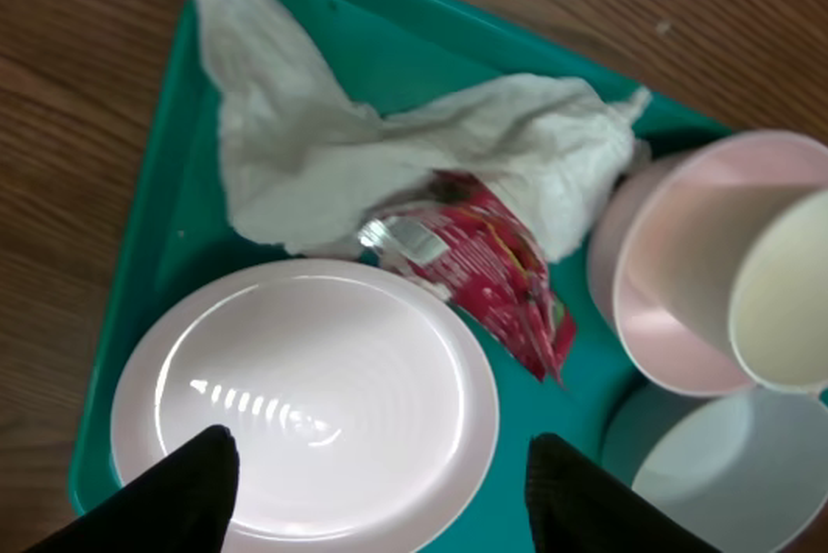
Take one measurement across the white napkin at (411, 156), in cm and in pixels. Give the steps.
True size ≈ 17.1 cm
Opposite edges: (221, 107), (601, 206)
Apparent size = √((601 - 221)² + (206 - 107)²) = 393 px
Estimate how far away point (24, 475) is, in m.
0.256
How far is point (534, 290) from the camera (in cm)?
21.9
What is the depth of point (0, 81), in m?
0.201
